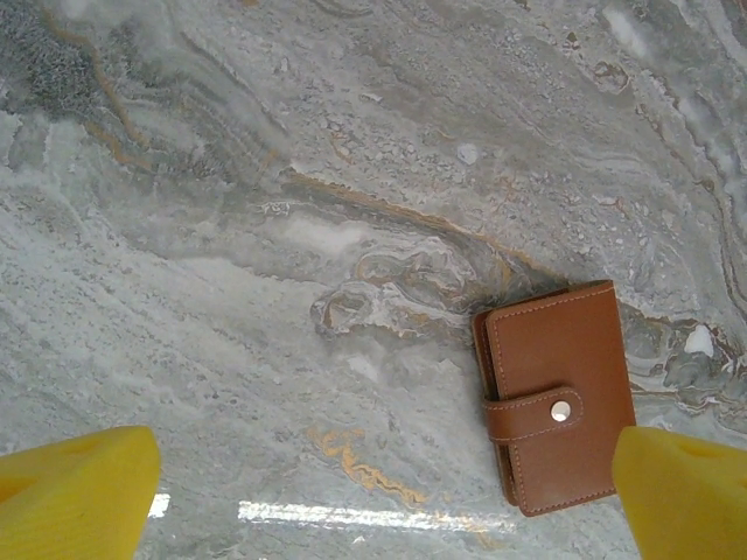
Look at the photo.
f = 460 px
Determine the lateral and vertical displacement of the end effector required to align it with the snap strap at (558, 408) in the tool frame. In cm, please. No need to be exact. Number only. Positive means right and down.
(8, 8)

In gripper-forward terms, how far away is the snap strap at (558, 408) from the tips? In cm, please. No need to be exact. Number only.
10

